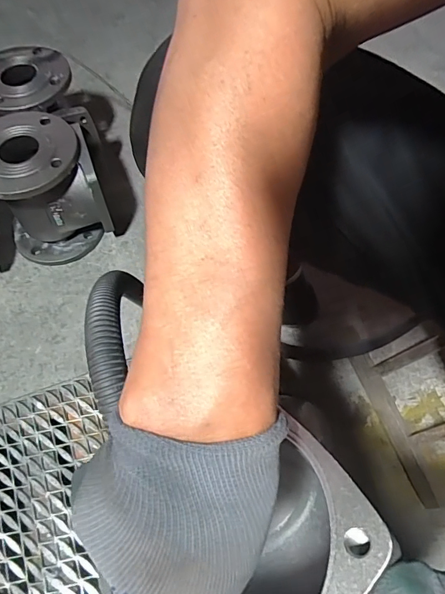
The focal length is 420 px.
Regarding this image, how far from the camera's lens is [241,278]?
0.17 m

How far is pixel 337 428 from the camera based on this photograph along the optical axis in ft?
2.13

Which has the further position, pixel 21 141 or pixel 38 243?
pixel 38 243

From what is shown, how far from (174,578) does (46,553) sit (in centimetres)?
30.5

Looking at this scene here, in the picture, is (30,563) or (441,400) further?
(441,400)

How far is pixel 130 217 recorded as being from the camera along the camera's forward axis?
2.631 ft

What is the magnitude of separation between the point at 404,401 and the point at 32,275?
0.67 m

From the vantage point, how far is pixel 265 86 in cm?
17.8

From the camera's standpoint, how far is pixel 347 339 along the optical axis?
692 mm

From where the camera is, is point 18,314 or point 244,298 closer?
point 244,298

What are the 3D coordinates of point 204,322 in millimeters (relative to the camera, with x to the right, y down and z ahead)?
(-7, 10, 167)

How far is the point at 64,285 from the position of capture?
759 mm

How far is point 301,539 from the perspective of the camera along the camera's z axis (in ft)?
1.12

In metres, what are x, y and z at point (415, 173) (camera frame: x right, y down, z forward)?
(0.139, -0.089, 0.313)

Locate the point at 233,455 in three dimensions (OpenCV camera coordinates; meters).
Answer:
(0.004, 0.060, 0.159)

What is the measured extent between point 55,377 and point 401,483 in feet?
1.82

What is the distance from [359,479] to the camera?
2.006 feet

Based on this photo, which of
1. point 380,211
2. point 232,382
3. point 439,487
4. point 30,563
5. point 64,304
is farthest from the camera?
point 64,304

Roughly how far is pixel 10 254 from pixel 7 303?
10.5 centimetres

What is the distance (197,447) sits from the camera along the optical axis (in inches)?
6.21

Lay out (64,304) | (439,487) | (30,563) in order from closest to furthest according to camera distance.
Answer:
(30,563) → (439,487) → (64,304)

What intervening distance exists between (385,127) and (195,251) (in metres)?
0.20

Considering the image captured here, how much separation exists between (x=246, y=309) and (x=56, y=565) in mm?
379
